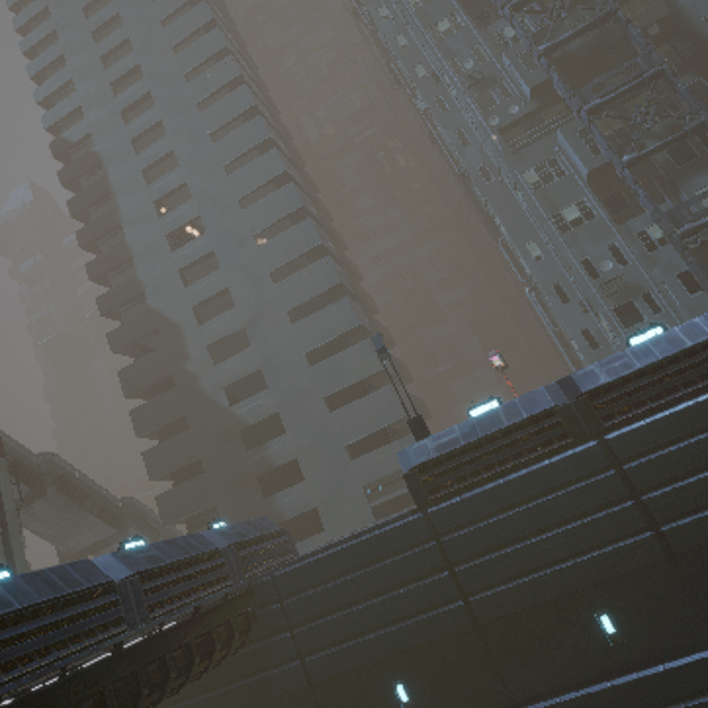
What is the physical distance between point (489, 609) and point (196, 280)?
1143 inches

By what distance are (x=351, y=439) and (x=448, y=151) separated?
2401 centimetres

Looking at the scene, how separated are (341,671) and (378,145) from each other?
62.1 meters

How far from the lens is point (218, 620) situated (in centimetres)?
2072

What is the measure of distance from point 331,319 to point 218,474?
12029 mm

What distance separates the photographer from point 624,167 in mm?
33245

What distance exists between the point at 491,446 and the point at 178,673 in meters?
11.9

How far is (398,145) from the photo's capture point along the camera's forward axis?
73599 mm

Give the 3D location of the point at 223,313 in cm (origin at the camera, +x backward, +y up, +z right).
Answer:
(-4083, 276, -877)

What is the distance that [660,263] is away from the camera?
114ft

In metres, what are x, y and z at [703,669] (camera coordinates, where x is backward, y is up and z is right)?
(-19.84, -8.44, 9.27)

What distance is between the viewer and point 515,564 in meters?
21.3

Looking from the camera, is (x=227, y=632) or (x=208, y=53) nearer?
(x=227, y=632)

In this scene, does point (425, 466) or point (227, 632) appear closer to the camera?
point (227, 632)

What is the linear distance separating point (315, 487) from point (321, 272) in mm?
13037

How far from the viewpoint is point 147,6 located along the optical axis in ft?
152

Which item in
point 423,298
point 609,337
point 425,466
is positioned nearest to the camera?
point 425,466

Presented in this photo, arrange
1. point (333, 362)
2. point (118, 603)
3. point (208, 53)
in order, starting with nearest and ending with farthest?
point (118, 603), point (333, 362), point (208, 53)

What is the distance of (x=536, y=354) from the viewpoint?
6477 cm

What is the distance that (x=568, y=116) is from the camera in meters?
38.0

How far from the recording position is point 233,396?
4006 cm

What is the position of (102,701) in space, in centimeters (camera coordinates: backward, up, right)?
(-1463, -794, -586)

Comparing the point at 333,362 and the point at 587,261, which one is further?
the point at 333,362
